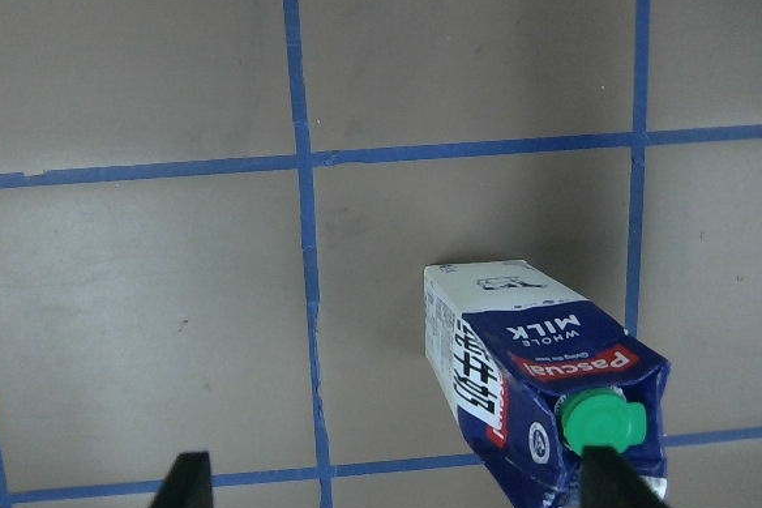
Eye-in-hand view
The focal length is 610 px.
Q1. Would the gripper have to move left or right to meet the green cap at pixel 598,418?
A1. Right

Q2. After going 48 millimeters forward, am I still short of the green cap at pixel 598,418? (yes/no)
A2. Yes

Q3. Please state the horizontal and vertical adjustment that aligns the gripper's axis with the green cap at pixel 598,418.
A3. Right by 95 millimeters / down by 28 millimeters

